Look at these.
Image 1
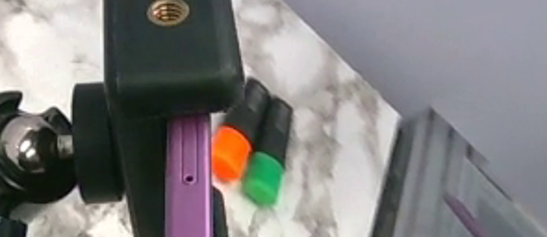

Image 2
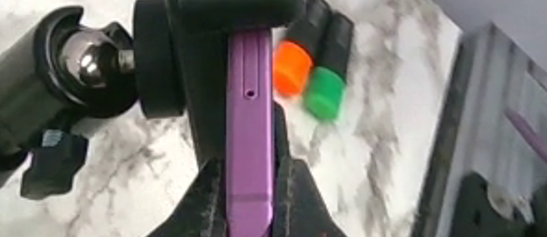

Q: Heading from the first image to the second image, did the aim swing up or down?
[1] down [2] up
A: [1]
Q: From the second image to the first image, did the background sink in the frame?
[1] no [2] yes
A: [2]
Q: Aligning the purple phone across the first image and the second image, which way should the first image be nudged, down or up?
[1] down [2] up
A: [2]
